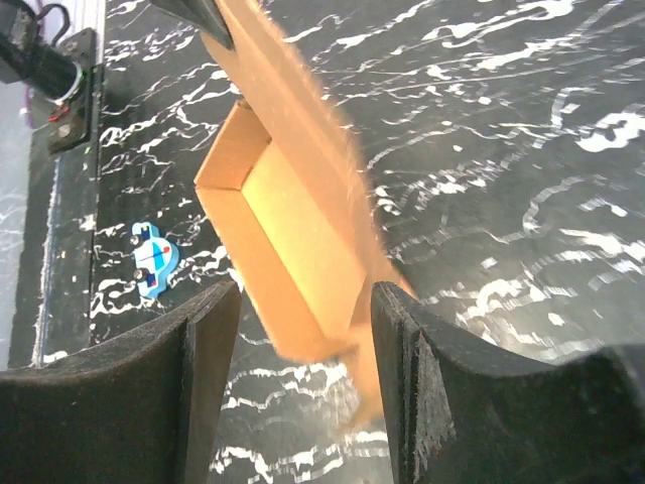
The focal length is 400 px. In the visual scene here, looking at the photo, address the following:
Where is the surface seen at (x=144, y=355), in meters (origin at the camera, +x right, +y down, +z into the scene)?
(-0.034, 0.021, 0.074)

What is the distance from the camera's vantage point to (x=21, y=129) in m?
0.585

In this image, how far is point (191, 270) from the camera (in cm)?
40.1

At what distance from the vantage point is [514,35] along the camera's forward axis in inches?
13.60

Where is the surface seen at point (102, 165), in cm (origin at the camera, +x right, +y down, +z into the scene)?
(-27.8, -10.0, 49.5)

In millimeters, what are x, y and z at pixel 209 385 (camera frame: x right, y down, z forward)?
(-31, 38, 108)

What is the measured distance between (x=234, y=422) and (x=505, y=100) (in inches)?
14.21

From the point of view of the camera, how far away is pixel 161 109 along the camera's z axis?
0.483 m

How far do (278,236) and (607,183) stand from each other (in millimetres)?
263

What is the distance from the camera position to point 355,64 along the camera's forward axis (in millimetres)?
398

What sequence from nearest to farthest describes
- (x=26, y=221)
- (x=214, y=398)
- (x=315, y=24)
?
(x=214, y=398) < (x=315, y=24) < (x=26, y=221)

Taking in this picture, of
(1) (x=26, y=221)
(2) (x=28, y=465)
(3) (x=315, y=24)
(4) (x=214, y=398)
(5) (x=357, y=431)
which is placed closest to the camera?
(2) (x=28, y=465)

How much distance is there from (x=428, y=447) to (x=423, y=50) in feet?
1.235

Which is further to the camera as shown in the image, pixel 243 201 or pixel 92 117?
pixel 92 117

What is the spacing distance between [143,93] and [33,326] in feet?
1.030

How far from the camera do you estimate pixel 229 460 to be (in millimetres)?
335

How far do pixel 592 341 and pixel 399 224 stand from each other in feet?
0.527

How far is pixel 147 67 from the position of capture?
0.516m

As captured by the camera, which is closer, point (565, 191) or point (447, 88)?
point (565, 191)

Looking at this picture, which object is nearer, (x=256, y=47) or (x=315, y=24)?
(x=256, y=47)

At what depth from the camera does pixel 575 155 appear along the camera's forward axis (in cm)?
30.2

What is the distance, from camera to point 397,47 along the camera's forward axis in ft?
1.262

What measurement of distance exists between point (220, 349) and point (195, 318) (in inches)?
0.88
